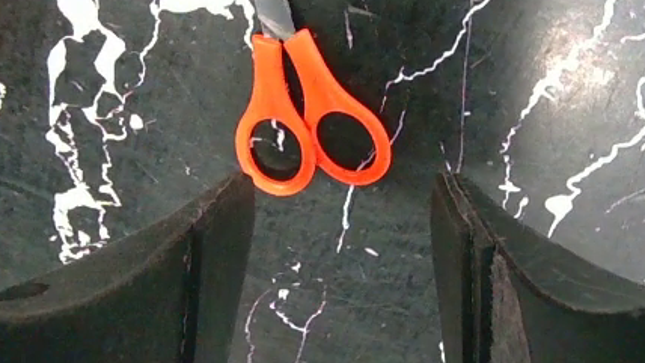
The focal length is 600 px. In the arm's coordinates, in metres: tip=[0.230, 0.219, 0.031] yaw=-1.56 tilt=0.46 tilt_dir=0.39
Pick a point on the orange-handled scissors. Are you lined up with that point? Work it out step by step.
Orange-handled scissors: at (270, 103)
Spot straight below the gripper: (353, 148)
Error right in the picture ≈ -0.022 m
Error up in the picture ≈ 0.013 m
Picture right, in the arm's axes = (cos(yaw), sin(yaw)) = (cos(-1.56), sin(-1.56)) = (0.011, -1.000)
Picture up, in the arm's axes = (-sin(yaw), cos(yaw)) = (1.000, 0.011)
Move = error right × picture right + error up × picture up = -0.022 × (0.011, -1.000) + 0.013 × (1.000, 0.011) = (0.013, 0.022) m
Target = tip + move = (0.230, 0.219) + (0.013, 0.022) = (0.243, 0.241) m
Distance to move = √(0.013² + 0.022²) = 0.026 m
Lined up (within 0.02 m)? 0.026 ≥ 0.02, so no
